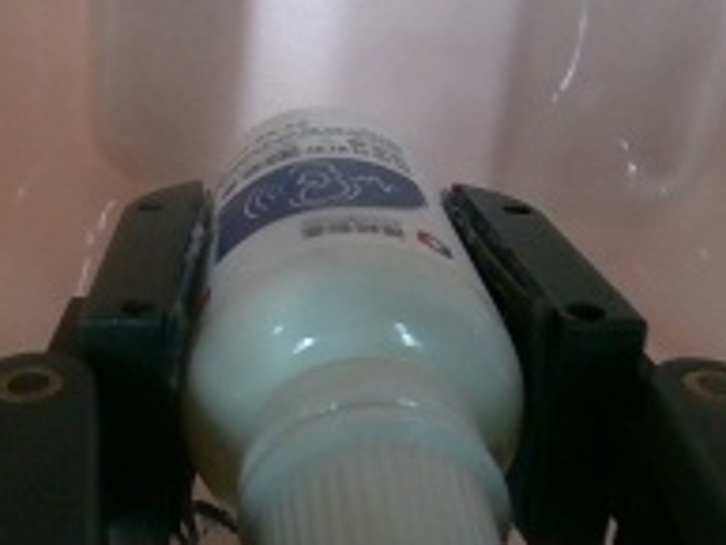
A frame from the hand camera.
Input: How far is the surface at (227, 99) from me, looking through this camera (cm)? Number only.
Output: 18.1
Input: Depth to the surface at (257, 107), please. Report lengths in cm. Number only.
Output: 18.2
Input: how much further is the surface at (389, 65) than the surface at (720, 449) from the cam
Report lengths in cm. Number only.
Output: 11.2
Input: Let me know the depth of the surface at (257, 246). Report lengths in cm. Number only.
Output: 8.0
